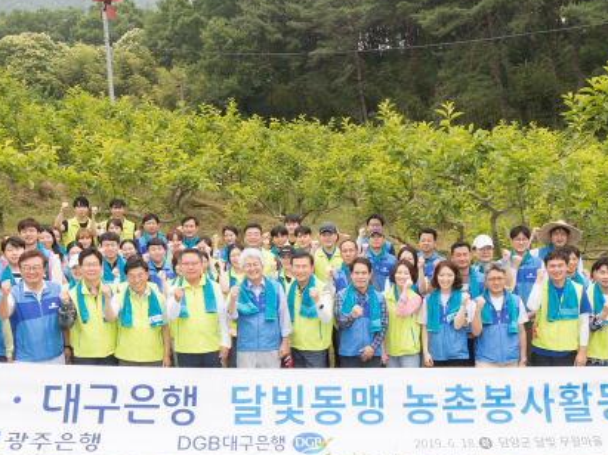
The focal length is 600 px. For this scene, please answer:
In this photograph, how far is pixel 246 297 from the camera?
5065 millimetres

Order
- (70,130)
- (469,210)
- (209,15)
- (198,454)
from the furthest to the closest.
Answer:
(209,15) → (70,130) → (469,210) → (198,454)

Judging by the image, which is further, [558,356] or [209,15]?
[209,15]

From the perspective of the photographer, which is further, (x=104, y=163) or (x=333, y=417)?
(x=104, y=163)

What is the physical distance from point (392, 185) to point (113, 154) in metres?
4.79

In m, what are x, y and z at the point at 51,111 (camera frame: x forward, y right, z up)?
(13.87, -5.91, 2.71)

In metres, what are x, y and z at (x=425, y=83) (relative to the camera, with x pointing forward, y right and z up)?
(30.95, 6.05, 7.22)

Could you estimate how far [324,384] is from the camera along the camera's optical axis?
4913 mm

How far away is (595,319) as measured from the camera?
5299 millimetres

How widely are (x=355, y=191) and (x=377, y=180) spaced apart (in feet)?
9.72

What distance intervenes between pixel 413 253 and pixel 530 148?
10.8ft

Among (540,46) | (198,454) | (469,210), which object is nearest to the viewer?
(198,454)

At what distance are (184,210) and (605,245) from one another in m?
10.6

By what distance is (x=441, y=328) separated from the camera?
523cm

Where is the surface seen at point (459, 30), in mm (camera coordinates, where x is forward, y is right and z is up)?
(28954, 7206, 9194)

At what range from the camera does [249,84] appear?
104 feet

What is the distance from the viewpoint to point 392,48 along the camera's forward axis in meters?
29.7

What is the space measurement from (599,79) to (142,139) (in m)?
8.50

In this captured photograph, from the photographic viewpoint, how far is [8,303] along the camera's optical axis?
15.5 ft

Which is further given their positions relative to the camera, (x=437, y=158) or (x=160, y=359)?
(x=437, y=158)

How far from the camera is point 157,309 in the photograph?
503cm

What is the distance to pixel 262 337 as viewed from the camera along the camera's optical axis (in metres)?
5.09

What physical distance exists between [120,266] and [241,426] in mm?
2700
